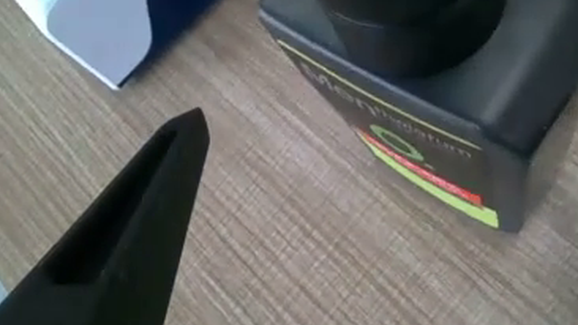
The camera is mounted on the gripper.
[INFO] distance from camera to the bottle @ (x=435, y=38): 8.5 cm
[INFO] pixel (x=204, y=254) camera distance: 22.0 cm
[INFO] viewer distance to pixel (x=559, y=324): 16.4 cm
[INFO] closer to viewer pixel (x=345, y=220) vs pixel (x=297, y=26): pixel (x=297, y=26)
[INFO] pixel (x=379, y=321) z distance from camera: 18.7 cm
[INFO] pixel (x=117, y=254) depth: 8.6 cm
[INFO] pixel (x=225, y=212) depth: 22.2 cm
